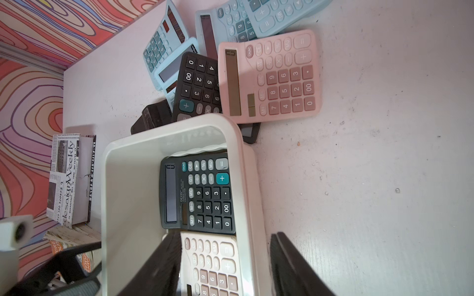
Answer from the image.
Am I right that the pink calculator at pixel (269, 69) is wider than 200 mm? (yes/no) No.
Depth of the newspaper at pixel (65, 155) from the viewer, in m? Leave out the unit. 0.507
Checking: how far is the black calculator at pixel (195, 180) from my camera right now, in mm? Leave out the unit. 290
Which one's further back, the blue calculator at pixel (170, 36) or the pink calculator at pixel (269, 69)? blue calculator
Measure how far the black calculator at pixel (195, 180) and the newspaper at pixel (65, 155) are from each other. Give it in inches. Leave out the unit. 19.4
